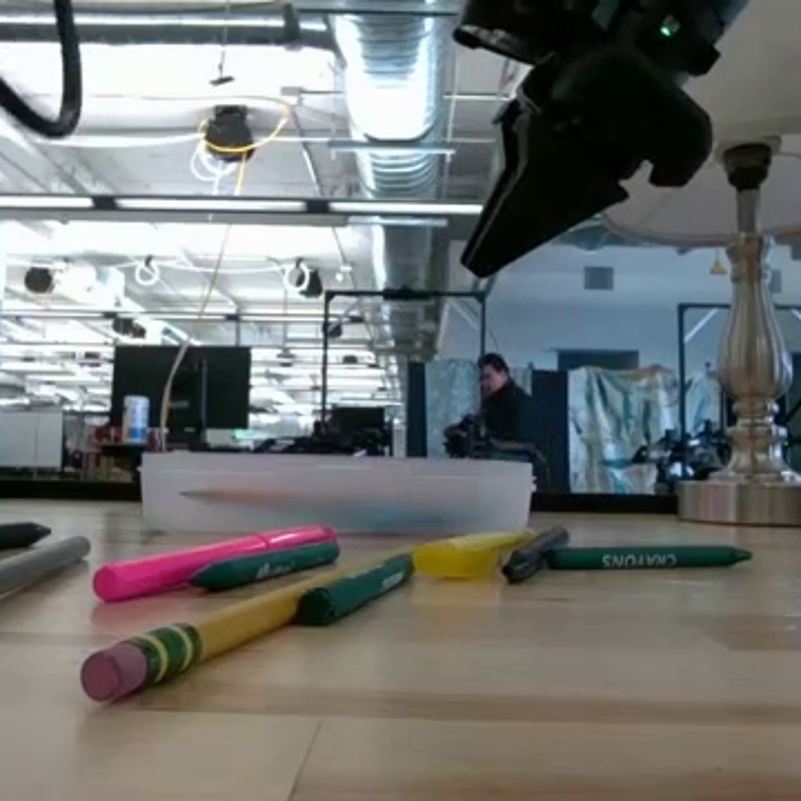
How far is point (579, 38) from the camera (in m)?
0.322
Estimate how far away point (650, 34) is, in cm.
32.4
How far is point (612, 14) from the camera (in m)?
0.322
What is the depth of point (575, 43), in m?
0.322
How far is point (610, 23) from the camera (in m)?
0.322
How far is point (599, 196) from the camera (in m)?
0.337
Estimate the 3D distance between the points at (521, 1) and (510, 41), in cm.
3.5
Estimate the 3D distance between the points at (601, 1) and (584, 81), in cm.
8.1
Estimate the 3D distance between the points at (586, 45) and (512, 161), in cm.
7.0
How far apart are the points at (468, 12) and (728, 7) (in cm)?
11.8
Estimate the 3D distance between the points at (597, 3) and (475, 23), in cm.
5.6
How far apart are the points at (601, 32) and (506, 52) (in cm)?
5.6
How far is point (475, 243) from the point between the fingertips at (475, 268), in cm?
1.6
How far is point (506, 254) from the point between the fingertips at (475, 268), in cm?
2.4
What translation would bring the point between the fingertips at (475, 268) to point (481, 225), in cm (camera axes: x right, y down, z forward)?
0.4, -2.3, 0.6
